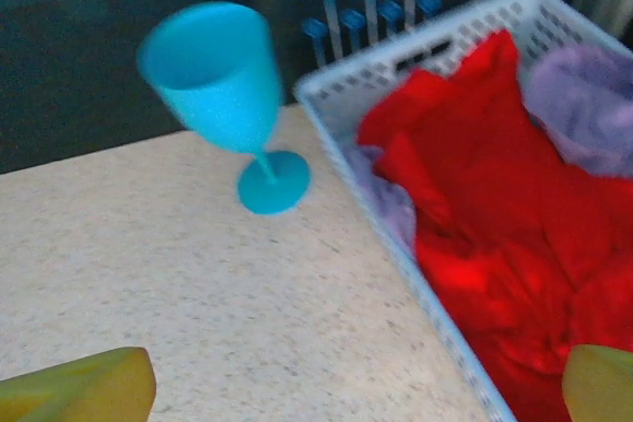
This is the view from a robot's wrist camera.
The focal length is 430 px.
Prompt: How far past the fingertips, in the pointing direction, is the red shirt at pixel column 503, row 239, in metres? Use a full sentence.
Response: The forward distance from the fingertips along the gripper's pointing direction to the red shirt at pixel column 503, row 239 is 0.193m.

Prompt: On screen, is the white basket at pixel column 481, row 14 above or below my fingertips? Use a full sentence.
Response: In the image, the white basket at pixel column 481, row 14 is above the fingertips.

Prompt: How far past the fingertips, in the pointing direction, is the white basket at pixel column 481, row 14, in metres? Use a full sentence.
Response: The forward distance from the fingertips along the gripper's pointing direction to the white basket at pixel column 481, row 14 is 0.359m.

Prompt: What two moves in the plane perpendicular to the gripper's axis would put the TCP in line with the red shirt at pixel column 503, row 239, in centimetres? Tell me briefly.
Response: You'd move 10.5cm right and 8.0cm down.

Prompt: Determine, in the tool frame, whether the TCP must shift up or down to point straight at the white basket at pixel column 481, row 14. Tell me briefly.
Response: You'd move up.

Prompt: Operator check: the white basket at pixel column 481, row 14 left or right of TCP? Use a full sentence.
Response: To bring the tool in line with the white basket at pixel column 481, row 14, nudge it right.

